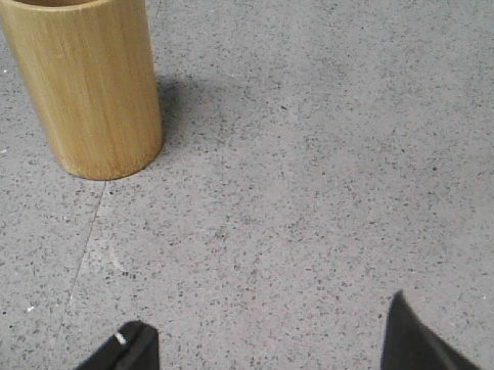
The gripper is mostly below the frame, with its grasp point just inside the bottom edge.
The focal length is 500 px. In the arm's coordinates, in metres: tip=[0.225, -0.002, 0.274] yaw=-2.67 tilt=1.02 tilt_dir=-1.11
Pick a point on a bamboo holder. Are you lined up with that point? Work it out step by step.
Bamboo holder: pixel (83, 80)
Where the gripper would land if lowered straight down: below the image
Offset right in the image: about -0.102 m
Offset up in the image: about 0.190 m
Image right, in the arm's axes = (cos(yaw), sin(yaw)) = (cos(-2.67), sin(-2.67)) = (-0.891, -0.454)
Image up, in the arm's axes = (-sin(yaw), cos(yaw)) = (0.454, -0.891)
Move = offset right * image right + offset up * image up = -0.102 * (-0.891, -0.454) + 0.190 * (0.454, -0.891) = (0.177, -0.123) m
Target = tip + move = (0.225, -0.002) + (0.177, -0.123) = (0.402, -0.125) m
Length of the move = sqrt(0.177^2 + (-0.123)^2) = 0.216 m
Lined up (within 0.02 m)? 0.216 >= 0.02, so no
